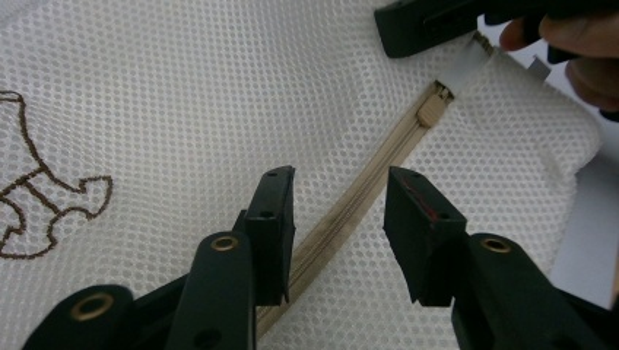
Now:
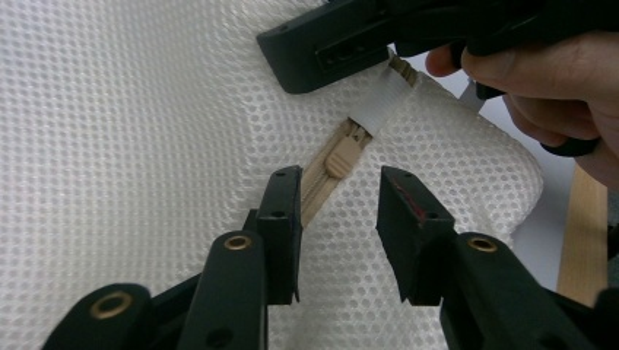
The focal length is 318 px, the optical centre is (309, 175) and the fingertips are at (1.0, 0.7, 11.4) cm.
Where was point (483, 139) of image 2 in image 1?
[550, 100]
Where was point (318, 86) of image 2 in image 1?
[416, 52]
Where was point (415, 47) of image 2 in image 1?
[501, 16]
